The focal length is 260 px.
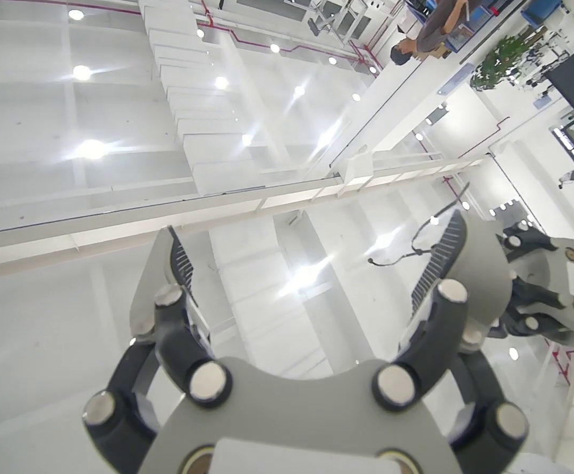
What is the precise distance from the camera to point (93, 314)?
4128 mm

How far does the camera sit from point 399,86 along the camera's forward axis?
5.475 m

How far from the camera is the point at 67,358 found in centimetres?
381.5

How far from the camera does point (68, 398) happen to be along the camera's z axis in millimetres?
3666

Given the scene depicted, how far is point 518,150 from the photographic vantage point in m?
8.846

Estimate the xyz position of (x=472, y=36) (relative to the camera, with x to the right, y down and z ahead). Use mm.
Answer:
(3416, -3637, 3974)

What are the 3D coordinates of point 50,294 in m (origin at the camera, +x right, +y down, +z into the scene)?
(-3.740, 0.929, 3.963)

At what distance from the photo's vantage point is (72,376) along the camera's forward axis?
3771 millimetres

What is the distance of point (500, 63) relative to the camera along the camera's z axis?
4405 millimetres

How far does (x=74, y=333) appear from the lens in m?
3.948
